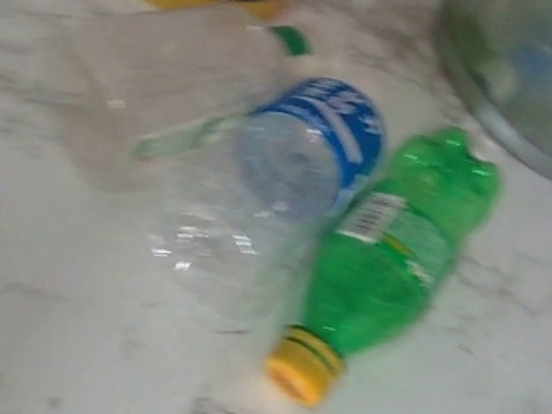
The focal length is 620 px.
[request] Next, the distance between the point at 38,185 and the green bottle at 394,244. Use inches. Return JSON.
[reply] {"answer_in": 6.3}
[request] the camera and the green bottle at 394,244 less than 30 in apart? Return JSON.
[reply] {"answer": true}
[request] Compute the norm of the vector from the point at 407,387 to the crumpled blue-labelled bottle at 307,139. Use inches. Return JSON.
[reply] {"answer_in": 5.4}
[request] What depth would a depth sensor at the camera report for the crumpled blue-labelled bottle at 307,139 (inches)? Return JSON.
[reply] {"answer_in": 11.0}
[request] Does the point at 187,71 or the point at 407,387 sit farther from the camera? Return JSON.
[reply] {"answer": "point at 407,387"}
[request] How far off is the point at 38,185 from whoever took this picture (inches)? Return JSON.
[reply] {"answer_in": 10.7}
[request] Give me the range from the camera to the point at 255,319. Use inches. Return JSON.
[reply] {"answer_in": 11.5}
[request] From where the camera sits, does the point at 457,307 lie nearer than the point at 525,97? Return JSON.
[reply] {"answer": true}
